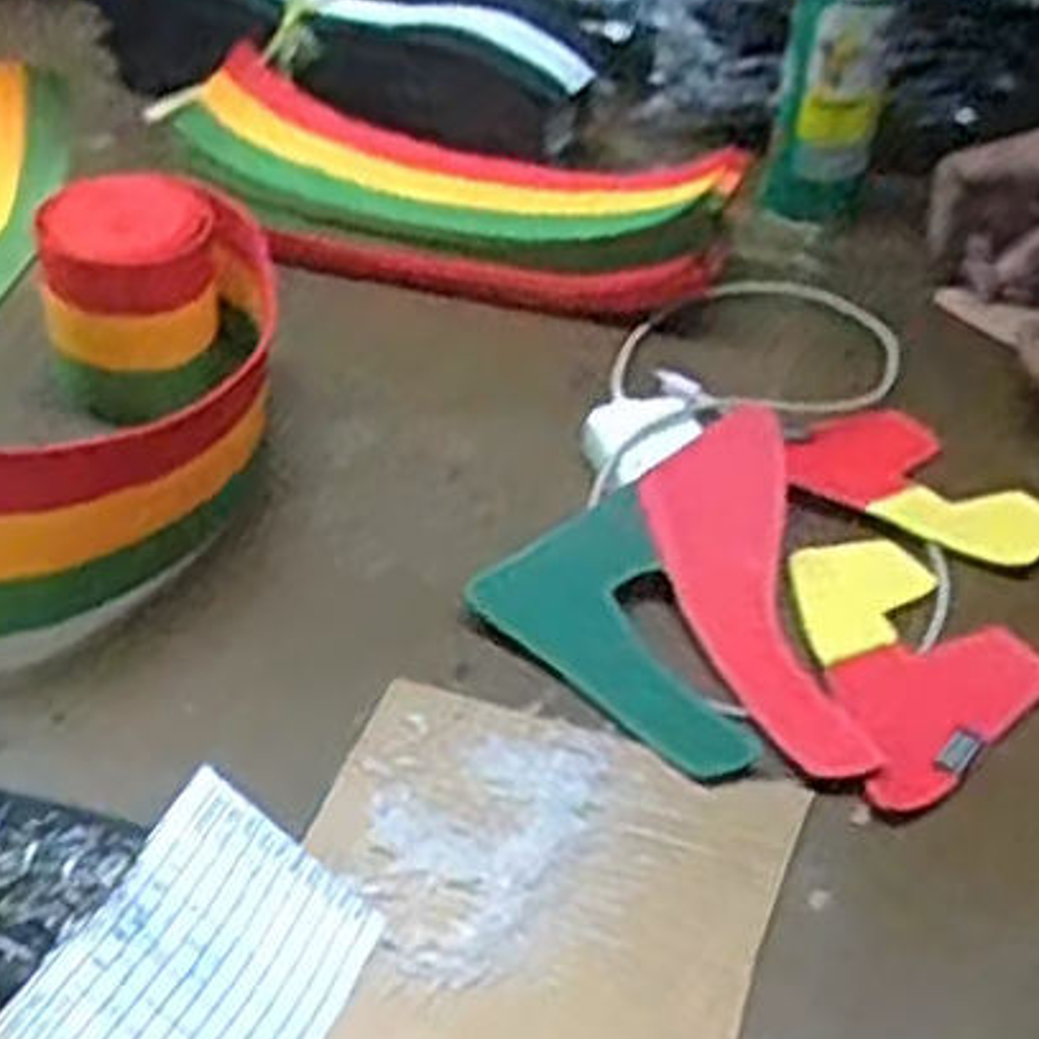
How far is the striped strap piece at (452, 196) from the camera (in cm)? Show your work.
Endpoints: (174, 130), (724, 248)
Physical size ≈ 28.1 cm
Apparent size = √((724 − 174)² + (248 − 130)²) = 563 px
Focal length ≈ 1630 px
Depth = focal length × physical size ÷ apparent size = 1630 × 28.1 ÷ 563 = 81.4 cm
